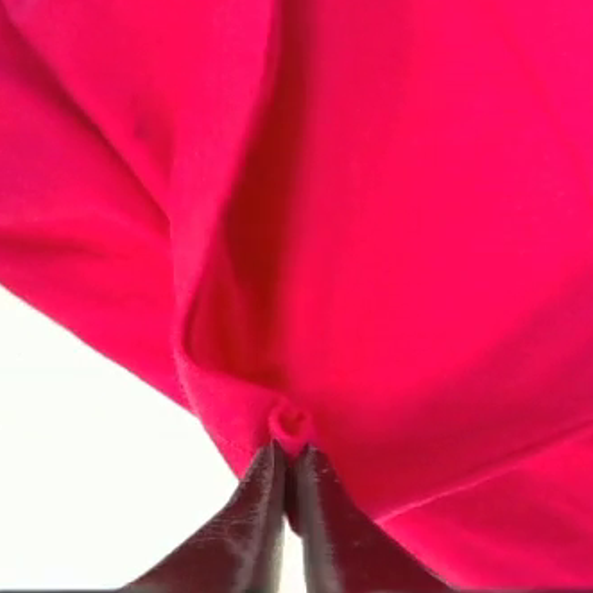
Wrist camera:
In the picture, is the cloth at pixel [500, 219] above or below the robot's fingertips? above
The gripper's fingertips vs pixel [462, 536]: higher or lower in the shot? higher
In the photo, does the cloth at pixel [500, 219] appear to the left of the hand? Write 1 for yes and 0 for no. 0
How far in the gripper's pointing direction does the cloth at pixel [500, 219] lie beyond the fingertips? 5.6 cm
